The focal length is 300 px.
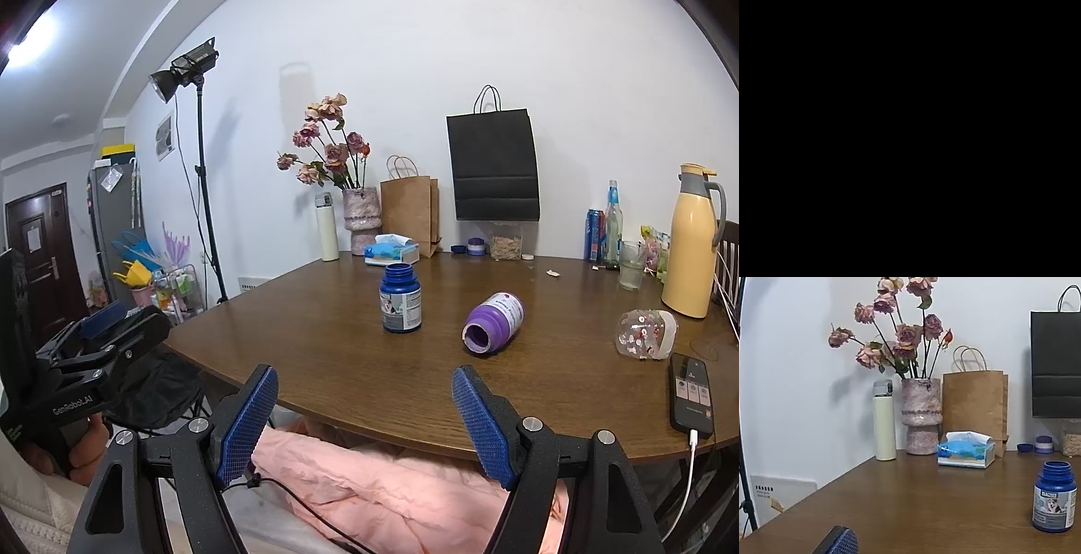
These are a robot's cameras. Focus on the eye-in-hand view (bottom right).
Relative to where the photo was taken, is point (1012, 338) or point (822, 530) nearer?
point (822, 530)

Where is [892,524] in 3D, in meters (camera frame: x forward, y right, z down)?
(0.463, -0.033, 0.170)

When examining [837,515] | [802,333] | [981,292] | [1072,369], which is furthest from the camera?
[802,333]

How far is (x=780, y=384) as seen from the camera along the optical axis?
122.6cm

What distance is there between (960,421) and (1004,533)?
1.867ft

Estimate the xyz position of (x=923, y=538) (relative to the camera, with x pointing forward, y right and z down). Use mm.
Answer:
(409, 13, 173)

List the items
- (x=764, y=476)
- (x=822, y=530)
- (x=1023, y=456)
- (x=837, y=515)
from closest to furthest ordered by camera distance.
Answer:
(x=822, y=530) < (x=837, y=515) < (x=1023, y=456) < (x=764, y=476)

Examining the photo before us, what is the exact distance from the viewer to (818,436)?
1.191 meters

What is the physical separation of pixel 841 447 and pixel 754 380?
1.820 ft

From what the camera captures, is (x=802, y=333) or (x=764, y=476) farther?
(x=764, y=476)

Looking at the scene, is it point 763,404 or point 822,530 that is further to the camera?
point 763,404

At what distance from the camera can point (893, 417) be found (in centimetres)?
90.9

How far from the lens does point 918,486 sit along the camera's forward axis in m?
0.642

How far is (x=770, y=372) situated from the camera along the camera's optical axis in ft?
4.065

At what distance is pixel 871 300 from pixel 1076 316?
27.93 inches

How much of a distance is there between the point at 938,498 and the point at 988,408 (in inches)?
16.53

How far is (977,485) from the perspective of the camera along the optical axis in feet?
2.062

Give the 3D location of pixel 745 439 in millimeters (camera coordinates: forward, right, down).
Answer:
(1321, -809, 94)

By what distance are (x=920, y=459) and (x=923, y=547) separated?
512 millimetres

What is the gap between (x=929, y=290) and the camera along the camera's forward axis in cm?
73.8

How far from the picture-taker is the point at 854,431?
3.743 feet

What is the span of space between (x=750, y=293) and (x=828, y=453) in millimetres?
871

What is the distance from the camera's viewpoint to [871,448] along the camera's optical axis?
112.6 centimetres
